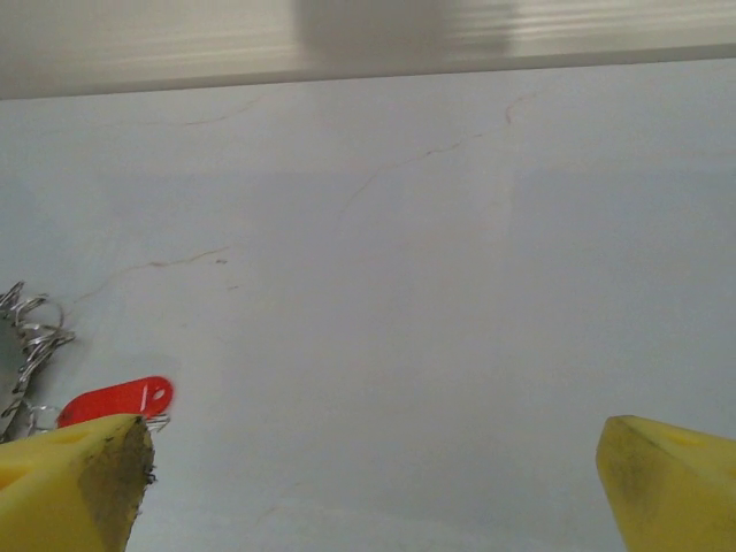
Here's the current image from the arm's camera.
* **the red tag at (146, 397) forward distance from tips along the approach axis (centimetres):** 8.7
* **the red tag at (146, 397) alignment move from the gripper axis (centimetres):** left: 10.1 and down: 6.8
